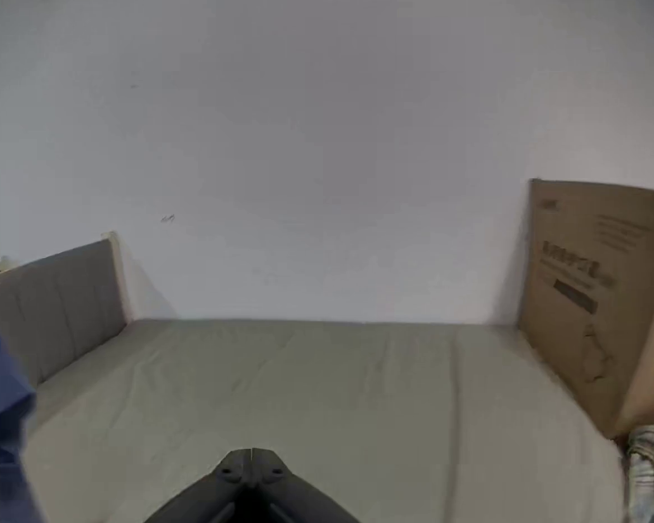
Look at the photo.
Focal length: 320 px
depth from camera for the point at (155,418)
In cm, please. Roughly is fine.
That's 54 cm.
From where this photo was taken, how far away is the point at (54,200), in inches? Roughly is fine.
Maybe 41 in.
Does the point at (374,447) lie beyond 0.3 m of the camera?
Yes.
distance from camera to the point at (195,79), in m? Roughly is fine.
0.94 m.
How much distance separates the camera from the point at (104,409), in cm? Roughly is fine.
The camera is 54 cm from the point at (104,409).
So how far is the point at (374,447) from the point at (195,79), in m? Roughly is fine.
Straight line: 1.19 m.
